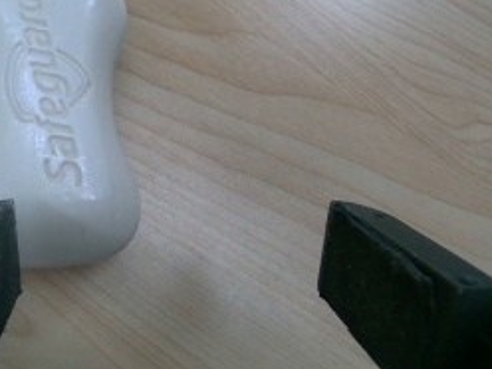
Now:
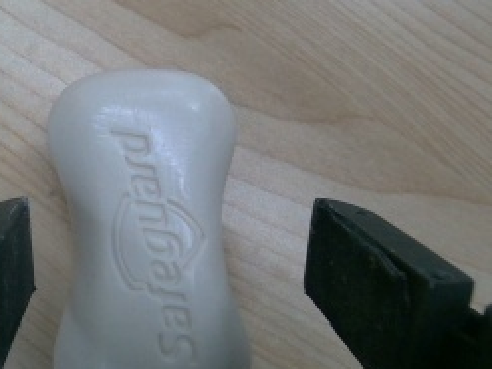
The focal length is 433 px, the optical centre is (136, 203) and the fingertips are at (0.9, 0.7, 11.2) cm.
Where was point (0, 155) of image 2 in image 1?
out of view
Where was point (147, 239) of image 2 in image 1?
[37, 80]
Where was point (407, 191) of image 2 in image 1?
[288, 94]
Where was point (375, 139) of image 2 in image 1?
[258, 50]
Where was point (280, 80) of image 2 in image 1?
out of view
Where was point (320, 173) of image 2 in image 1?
[211, 75]
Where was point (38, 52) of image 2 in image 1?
out of view
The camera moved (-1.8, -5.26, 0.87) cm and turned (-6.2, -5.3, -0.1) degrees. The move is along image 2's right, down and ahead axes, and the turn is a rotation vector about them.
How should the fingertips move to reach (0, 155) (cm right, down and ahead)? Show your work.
Match in image 1: out of view, so can't triangulate
Estimated depth ≈ 13.3 cm
Right of the camera = (x − centre x) × depth ÷ focal length = (0 − 136) × 13.3 ÷ 433 = -4.2 cm
Down from the camera = (y − centre y) × depth ÷ focal length = (155 − 203) × 13.3 ÷ 433 = -1.5 cm
From the fingertips = (right, down, depth) − fingertips = (-4.2, -1.5, 13.3) − (0.9, 0.7, 11.2) = (-5.1, -2.2, 2.1) cm
Between the fingers? no
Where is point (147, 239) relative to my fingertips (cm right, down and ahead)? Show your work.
Match in image 1: (37, 80)
Lens distortion: small
With the camera's turn undone = (37, 80) rotated by (6.2, 5.3, 0.1) degrees = (76, 30)
Shift in y = 30 − 239 = -209 px
Pixels from centre = 30 − 203 = -173 px
Depth = (focal length × move down − pixels from centre × move ahead) ÷ shift = (433 × (-5.26) − (-173) × 0.87) ÷ (-209) = (-2277.58 − (-150.51)) ÷ (-209) = -2127.07 ÷ (-209) = 10.2 cm
Right of the camera = (x − centre x) × depth ÷ focal length = (147 − 136) × 10.2 ÷ 433 = 0.3 cm
Down from the camera = (y − centre y) × depth ÷ focal length = (239 − 203) × 10.2 ÷ 433 = 0.8 cm
From the fingertips = (right, down, depth) − fingertips = (0.3, 0.8, 10.2) − (0.9, 0.7, 11.2) = (-0.6, 0.1, -1.0) cm
Between the fingers? yes
